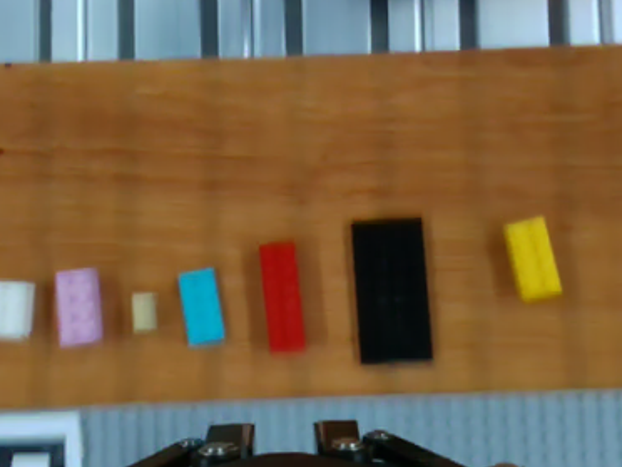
is the camera less than 200 mm away from the baseplate at (448, 429) -> no
Depth to the surface at (550, 325), please. [mm] Roughly is fine. -> ~339 mm
Between the baseplate at (448, 429) and the surface at (470, 248), what's the distance? [mm] Roughly is fine. -> ~81 mm
Tell me how far into the scene the surface at (106, 285) sits, measured from the camera. [mm] Roughly is fine. -> ~350 mm
Looking at this photo, what's the depth of the surface at (475, 79)? [mm] Roughly is fine. -> ~350 mm
Checking: how far is the surface at (181, 350) from my camera right now? [mm] Roughly is fine. -> ~346 mm
Quick one: depth of the surface at (81, 402)? [mm] Roughly is fine. -> ~346 mm
How far does the surface at (470, 248) lie from the point of view of this shot? [mm] Roughly is fine. -> ~344 mm
